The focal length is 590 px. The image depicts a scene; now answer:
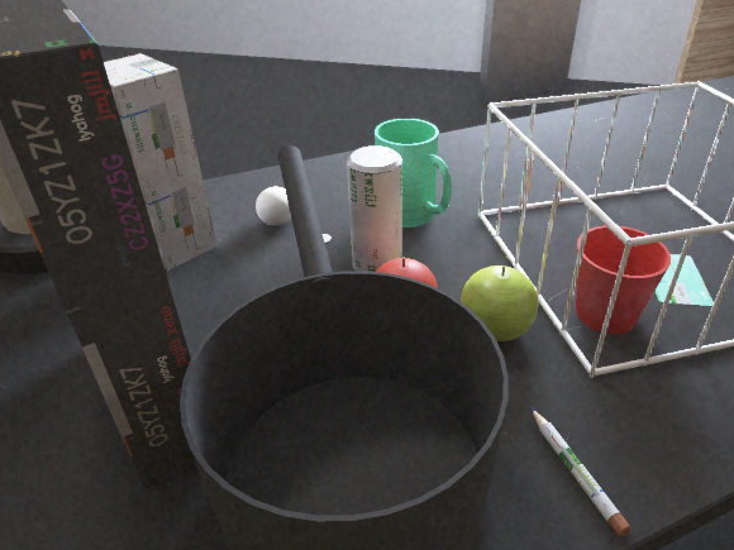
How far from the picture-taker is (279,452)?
456 millimetres

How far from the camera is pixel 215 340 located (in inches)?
15.91

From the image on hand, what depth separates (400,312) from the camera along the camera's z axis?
459 mm

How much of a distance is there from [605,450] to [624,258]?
149 millimetres

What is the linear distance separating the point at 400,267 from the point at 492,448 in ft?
0.774

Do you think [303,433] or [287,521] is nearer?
[287,521]

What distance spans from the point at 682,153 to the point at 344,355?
0.638 m

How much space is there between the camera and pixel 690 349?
518 millimetres

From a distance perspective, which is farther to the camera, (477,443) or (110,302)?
(477,443)

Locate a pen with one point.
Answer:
(582, 477)

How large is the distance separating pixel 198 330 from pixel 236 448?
151 mm

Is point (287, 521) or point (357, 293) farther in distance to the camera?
point (357, 293)

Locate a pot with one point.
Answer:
(346, 430)

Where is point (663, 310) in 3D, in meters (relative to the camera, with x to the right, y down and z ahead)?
(0.245, 0.029, 0.473)

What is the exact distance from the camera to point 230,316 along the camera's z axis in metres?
0.413

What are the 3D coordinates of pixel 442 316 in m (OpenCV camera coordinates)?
(0.056, 0.031, 0.435)

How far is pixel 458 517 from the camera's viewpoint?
337 millimetres

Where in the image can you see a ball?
(273, 206)

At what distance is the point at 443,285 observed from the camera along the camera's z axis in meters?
0.613

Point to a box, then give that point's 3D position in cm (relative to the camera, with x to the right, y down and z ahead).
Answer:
[163, 156], at (-19.9, -11.7, 58.4)

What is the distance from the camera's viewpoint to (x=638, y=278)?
1.609 feet
